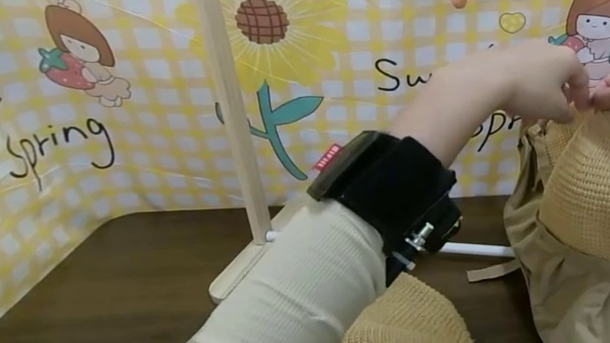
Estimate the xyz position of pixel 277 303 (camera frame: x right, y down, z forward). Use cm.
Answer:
(-1.0, 6.5, 23.2)

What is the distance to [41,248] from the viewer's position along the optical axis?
696mm

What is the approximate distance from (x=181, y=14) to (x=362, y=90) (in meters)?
0.22

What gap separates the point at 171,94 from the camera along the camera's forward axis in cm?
64.0

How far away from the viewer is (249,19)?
55.6cm

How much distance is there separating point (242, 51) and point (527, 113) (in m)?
0.38

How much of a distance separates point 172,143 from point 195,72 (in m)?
0.13

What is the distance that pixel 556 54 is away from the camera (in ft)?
0.92

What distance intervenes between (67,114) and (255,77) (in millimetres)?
269

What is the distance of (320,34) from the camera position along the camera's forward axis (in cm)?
56.3

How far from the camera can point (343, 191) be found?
245mm

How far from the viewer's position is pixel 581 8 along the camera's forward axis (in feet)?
1.72

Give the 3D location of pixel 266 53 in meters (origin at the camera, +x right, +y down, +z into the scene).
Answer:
(-0.043, -0.153, 0.583)

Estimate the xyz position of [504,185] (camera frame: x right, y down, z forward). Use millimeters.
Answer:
(291, 27, 680)

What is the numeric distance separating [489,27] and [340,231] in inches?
16.96

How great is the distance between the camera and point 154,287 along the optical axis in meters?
0.66

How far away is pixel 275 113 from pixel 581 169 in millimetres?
398

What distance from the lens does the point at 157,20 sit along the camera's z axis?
58.1 centimetres
